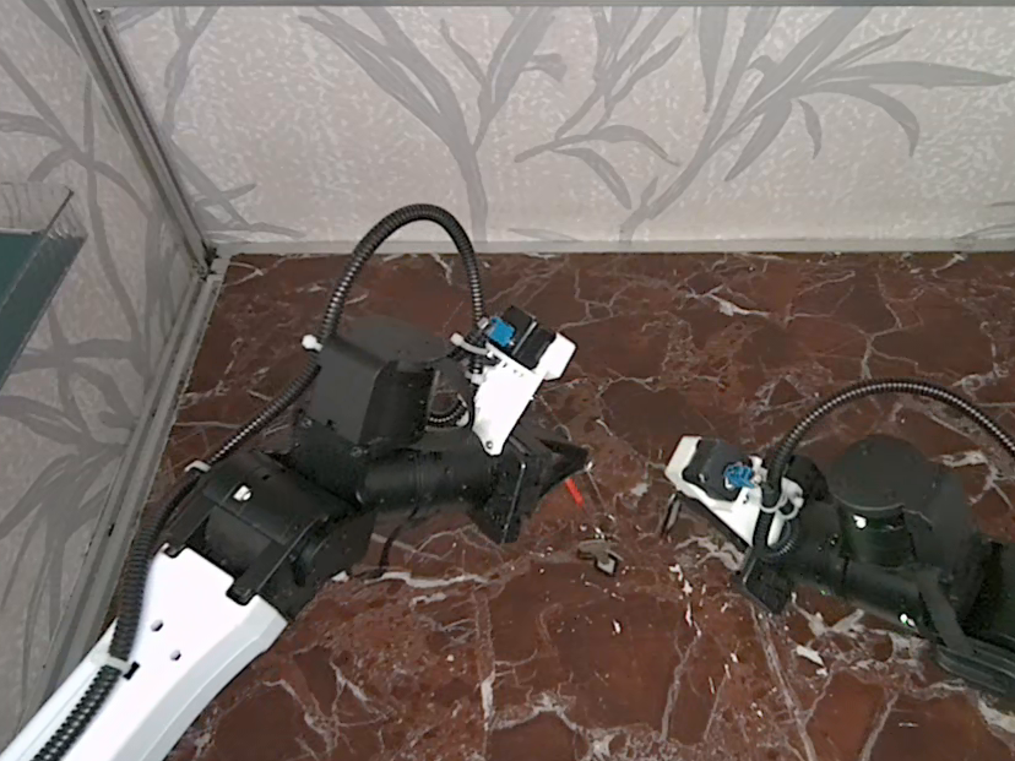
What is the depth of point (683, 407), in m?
1.079
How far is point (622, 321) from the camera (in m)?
1.166
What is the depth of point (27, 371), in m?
0.926
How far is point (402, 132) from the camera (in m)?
1.143
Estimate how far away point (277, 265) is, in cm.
123.1
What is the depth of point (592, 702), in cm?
85.6
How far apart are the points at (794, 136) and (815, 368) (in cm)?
30.0
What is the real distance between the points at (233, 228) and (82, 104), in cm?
27.6
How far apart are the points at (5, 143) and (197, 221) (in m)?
0.342
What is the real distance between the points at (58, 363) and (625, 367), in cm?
63.5
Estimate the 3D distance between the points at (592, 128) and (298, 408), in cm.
70.9
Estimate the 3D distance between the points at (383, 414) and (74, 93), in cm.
73.8
